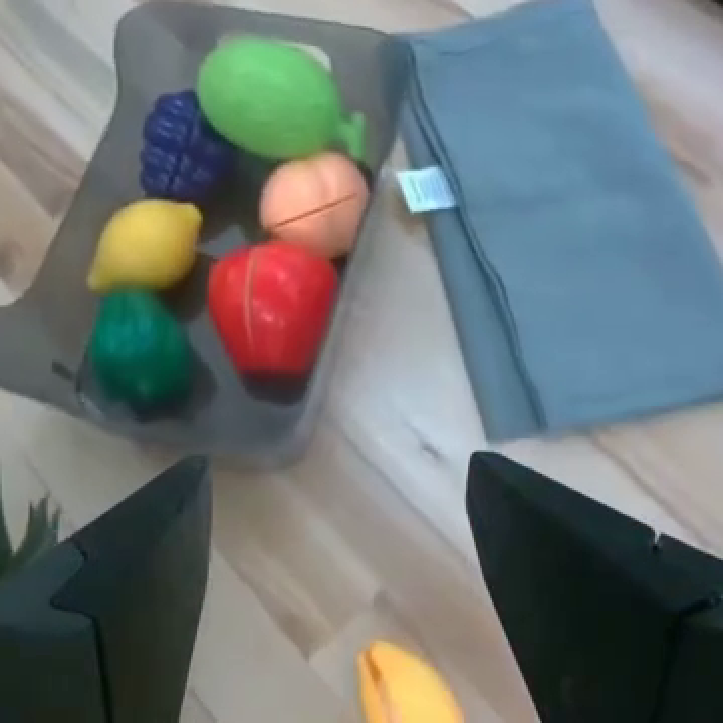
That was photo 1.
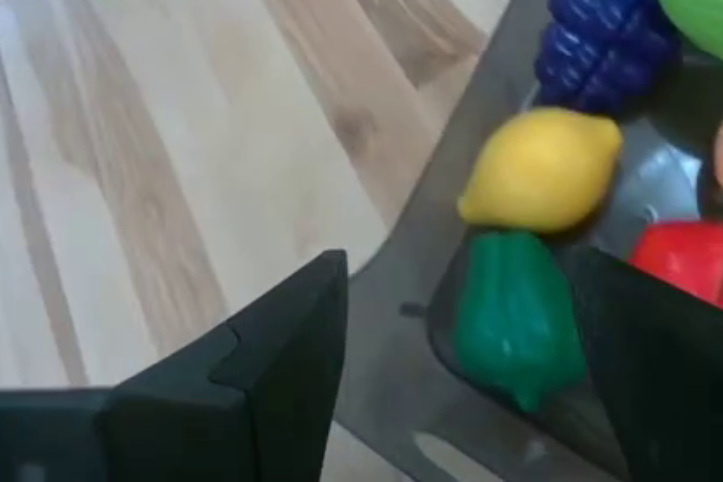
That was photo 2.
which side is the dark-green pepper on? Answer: right
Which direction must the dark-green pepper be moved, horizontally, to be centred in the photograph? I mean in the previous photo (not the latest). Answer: right
